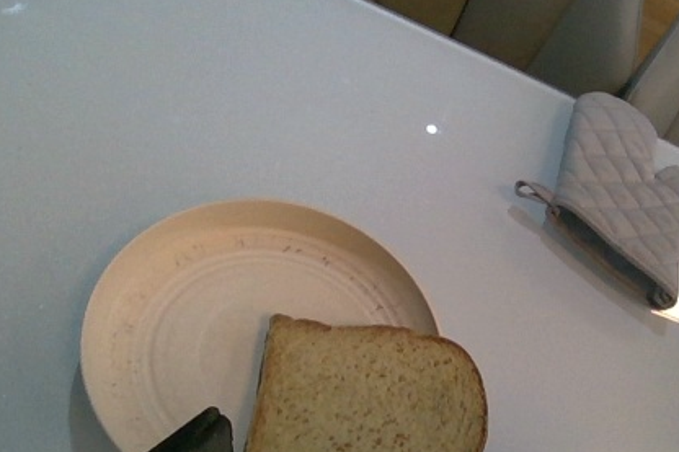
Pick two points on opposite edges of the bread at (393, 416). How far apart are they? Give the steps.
Physical size ≈ 13.1 cm
Opposite edges: (257, 402), (484, 426)
Size in pixels = √((484 - 257)² + (426 - 402)²) = 228 px
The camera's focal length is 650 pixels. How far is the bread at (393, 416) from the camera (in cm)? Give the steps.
Depth = focal length · physical size / size in pixels = 650 · 13.1 / 228 = 37.3 cm
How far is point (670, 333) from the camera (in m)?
0.582
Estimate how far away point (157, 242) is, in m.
0.410
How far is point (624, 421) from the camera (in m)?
0.501
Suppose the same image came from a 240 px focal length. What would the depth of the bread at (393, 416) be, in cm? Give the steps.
Depth = focal length · physical size / size in pixels = 240 · 13.1 / 228 = 13.8 cm
